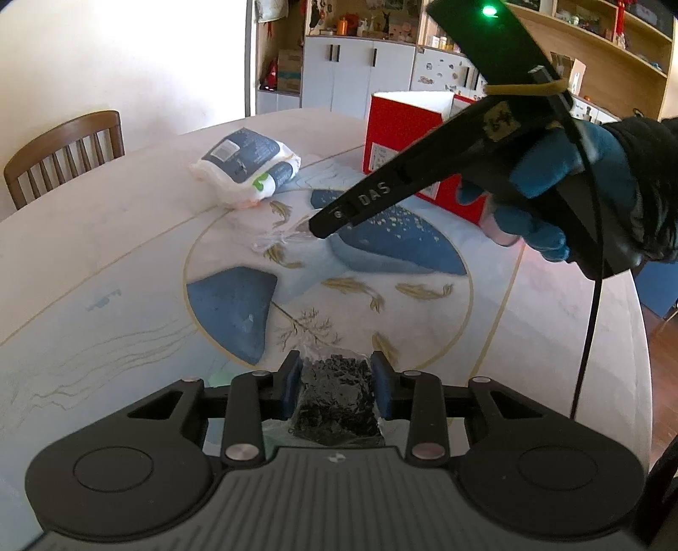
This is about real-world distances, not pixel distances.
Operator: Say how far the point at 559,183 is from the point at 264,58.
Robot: About 128.1 in apart.
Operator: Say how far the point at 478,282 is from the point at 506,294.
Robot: About 1.1 in apart.
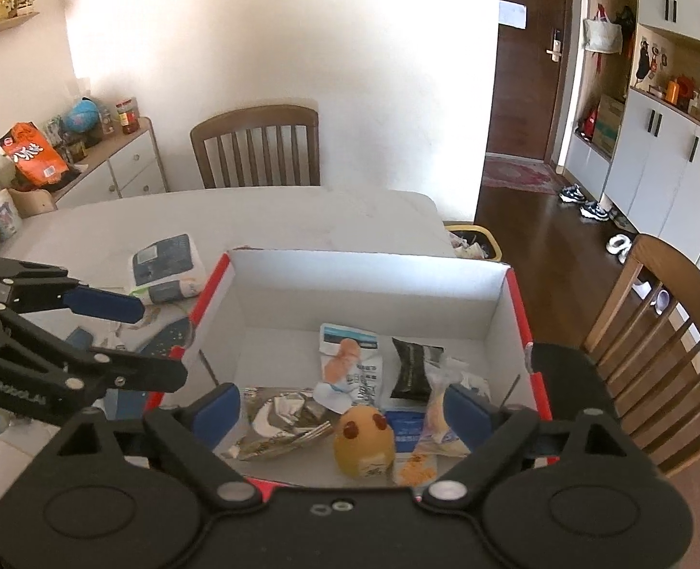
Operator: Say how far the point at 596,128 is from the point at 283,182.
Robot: About 89.6 in apart.
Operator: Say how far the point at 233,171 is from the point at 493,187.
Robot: About 72.0 in apart.
